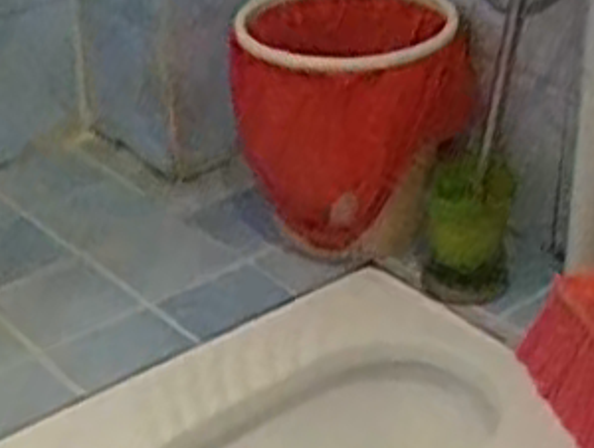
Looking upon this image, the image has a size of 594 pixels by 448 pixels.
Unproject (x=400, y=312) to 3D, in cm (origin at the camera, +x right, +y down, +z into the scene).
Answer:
(11.7, 9.9, 137.9)

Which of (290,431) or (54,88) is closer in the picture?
(290,431)

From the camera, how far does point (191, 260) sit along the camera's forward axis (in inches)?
59.87

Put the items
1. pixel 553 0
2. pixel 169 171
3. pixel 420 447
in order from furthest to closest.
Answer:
pixel 169 171 → pixel 420 447 → pixel 553 0

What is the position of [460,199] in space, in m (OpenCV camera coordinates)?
(0.184, -0.028, 1.382)

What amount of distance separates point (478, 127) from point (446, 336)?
237 mm

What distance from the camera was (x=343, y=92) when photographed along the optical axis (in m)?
1.353

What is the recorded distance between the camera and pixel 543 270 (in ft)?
4.607

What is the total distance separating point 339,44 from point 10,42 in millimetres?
441

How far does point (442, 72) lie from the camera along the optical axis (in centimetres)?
137.0

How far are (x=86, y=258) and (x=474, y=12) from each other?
580mm

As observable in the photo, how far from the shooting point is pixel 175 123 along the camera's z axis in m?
1.563

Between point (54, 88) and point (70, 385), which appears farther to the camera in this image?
point (54, 88)

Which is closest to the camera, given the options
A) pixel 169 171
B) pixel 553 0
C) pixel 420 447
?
pixel 553 0

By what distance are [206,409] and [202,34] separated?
0.464m

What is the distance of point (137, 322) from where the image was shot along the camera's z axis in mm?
1393

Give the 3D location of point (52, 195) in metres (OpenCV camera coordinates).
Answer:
(-0.326, -0.038, 1.640)

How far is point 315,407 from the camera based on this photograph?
1334 millimetres

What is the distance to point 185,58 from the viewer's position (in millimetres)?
1507

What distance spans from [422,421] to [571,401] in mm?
167

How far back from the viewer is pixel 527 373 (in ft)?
4.301

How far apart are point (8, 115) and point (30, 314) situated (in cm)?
31.5
